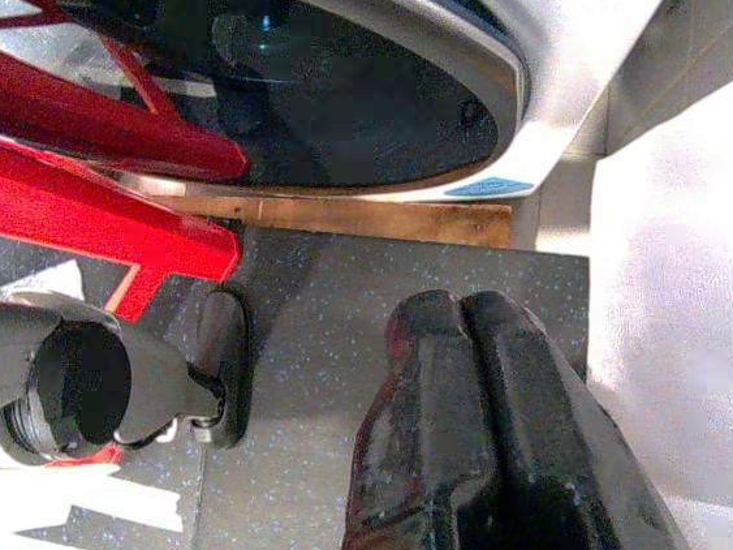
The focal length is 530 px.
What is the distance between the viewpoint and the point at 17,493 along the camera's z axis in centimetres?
71.2

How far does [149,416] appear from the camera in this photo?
403mm

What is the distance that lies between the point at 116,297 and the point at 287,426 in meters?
0.25

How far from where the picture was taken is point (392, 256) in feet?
2.07

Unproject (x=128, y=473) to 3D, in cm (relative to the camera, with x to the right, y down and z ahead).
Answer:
(-30.9, 25.8, 67.9)

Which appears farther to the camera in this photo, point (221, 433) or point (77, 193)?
point (221, 433)

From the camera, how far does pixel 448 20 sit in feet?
0.62

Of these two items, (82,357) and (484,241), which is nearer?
(82,357)

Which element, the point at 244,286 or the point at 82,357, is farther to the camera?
the point at 244,286

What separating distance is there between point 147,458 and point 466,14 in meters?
0.67

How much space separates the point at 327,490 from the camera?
0.62 m

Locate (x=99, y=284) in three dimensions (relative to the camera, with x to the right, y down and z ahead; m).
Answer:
(-0.365, 0.014, 0.721)

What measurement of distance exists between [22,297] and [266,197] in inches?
15.26

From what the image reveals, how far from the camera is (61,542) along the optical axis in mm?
694

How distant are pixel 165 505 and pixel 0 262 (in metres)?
0.41

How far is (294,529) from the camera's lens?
0.63 metres

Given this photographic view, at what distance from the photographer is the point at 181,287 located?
688mm

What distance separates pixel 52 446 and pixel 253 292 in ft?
1.21

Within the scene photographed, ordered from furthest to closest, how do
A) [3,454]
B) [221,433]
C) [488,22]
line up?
[221,433] → [3,454] → [488,22]

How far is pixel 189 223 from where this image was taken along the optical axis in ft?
1.91

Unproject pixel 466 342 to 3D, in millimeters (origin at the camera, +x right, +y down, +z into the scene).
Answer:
(14, 9, 72)

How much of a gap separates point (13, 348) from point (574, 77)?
0.35 meters

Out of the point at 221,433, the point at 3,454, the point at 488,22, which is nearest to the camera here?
the point at 488,22
